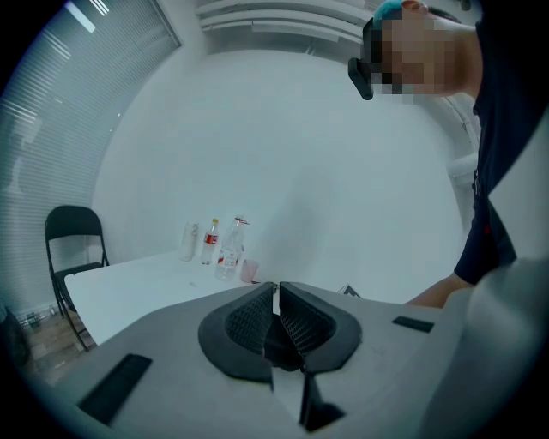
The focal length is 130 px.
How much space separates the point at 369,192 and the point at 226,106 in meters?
1.059

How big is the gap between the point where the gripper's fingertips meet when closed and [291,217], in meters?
0.538

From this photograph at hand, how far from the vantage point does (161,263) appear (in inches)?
17.52

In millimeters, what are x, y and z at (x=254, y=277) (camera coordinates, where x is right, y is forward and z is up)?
(-109, 621, -298)

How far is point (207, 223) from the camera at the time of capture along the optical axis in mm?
643

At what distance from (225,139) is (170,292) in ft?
2.607

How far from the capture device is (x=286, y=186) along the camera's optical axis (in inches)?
25.41

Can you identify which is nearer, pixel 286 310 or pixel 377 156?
pixel 286 310

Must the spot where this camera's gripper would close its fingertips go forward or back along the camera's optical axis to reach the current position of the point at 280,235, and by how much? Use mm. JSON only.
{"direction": "forward", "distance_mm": 528}

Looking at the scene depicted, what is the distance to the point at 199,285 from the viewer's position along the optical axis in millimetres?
428

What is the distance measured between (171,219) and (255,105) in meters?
0.878

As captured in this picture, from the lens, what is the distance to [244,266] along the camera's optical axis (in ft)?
1.970

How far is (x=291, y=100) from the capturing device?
66.9 centimetres

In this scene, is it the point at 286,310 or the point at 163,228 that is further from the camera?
the point at 163,228

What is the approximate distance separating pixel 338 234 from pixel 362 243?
0.160 m

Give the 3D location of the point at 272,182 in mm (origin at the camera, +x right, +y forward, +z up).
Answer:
(-17, 648, 189)

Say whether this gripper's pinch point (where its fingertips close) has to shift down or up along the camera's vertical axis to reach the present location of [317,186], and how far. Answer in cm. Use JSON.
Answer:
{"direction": "up", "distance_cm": 22.3}

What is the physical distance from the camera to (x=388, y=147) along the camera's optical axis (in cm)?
64.1

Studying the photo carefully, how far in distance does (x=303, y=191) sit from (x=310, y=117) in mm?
495

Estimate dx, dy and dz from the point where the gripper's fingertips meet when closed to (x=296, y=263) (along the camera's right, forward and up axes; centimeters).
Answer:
(9.7, 52.3, -17.4)

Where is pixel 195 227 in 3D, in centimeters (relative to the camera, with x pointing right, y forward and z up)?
(-39.2, 57.0, -4.2)

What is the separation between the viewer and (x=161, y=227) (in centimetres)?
64.6

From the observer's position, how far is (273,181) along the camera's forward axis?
0.648 metres

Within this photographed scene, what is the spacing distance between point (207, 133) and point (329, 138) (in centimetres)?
74.9
